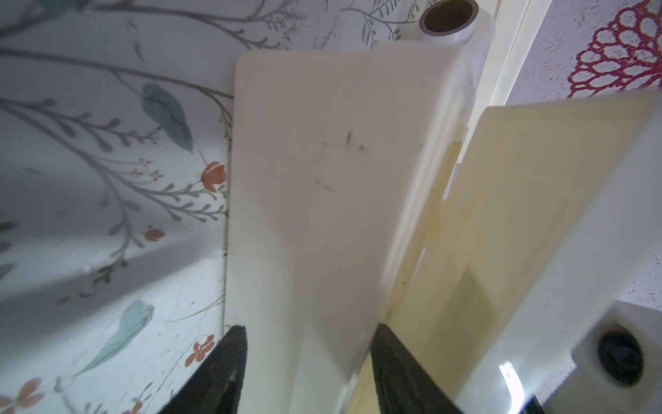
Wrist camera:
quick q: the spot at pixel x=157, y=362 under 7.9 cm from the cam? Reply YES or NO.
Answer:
NO
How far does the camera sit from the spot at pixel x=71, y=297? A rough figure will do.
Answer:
7 cm
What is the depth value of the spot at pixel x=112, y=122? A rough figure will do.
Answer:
7 cm
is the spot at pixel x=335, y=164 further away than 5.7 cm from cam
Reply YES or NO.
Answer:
YES
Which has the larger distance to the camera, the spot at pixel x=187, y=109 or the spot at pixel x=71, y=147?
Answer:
The spot at pixel x=187, y=109
